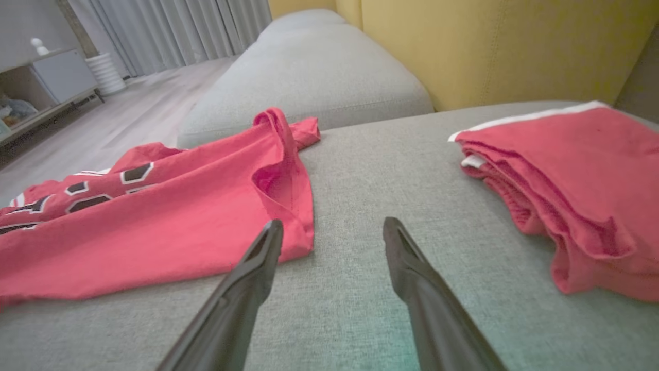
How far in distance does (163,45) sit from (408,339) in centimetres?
400.1

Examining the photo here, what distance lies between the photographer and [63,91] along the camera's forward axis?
1.91 meters

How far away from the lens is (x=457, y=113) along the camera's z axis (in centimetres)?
33.1

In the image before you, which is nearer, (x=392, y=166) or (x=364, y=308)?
(x=364, y=308)

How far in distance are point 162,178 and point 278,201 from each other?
11.9 cm

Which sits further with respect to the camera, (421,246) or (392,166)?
(392,166)

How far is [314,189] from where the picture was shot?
0.22 meters

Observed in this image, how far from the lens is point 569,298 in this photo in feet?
0.42

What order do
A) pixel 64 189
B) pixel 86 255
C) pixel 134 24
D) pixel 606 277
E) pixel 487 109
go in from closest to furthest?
1. pixel 606 277
2. pixel 86 255
3. pixel 64 189
4. pixel 487 109
5. pixel 134 24

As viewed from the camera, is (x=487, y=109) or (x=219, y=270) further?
(x=487, y=109)

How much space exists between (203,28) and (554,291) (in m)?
3.81

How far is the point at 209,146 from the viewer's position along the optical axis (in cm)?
24.5

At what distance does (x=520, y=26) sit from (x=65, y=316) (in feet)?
1.99

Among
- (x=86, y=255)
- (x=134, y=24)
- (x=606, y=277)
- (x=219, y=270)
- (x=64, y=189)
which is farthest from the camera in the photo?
(x=134, y=24)

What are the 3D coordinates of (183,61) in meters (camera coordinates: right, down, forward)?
(-1.809, -1.784, 3.072)

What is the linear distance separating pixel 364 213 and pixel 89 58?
3469 mm

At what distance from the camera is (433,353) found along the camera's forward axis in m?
0.06

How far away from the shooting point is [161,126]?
5.065 ft

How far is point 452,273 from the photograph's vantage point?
14.5cm

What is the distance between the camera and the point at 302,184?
0.21m

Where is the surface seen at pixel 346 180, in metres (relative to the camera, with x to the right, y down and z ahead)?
(0.015, -0.022, 0.223)

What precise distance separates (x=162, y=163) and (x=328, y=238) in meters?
0.18

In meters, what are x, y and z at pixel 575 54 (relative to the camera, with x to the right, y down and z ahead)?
(0.388, -0.239, 0.378)
